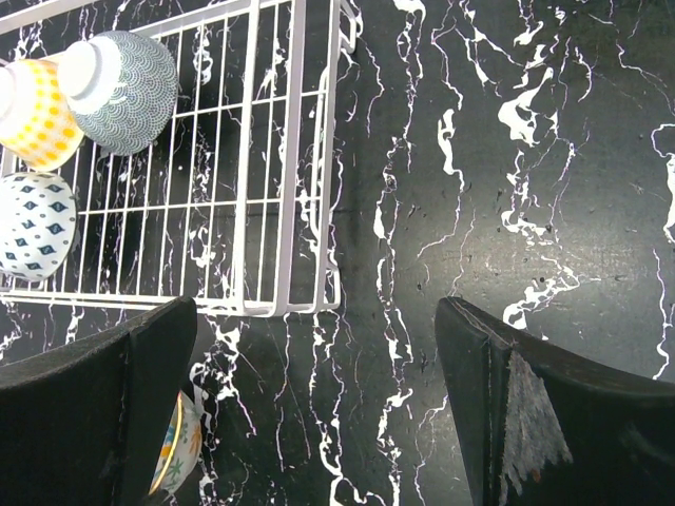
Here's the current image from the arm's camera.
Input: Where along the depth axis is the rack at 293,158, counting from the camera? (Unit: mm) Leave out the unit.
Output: 260
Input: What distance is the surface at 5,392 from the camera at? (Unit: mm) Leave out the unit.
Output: 62
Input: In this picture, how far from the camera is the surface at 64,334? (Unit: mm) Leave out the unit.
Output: 476
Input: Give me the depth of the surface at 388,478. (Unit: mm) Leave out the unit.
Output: 318
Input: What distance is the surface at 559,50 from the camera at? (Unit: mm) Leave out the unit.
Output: 298
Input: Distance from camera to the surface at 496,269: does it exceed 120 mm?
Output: Yes.
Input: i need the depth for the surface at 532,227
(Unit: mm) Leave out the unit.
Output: 295
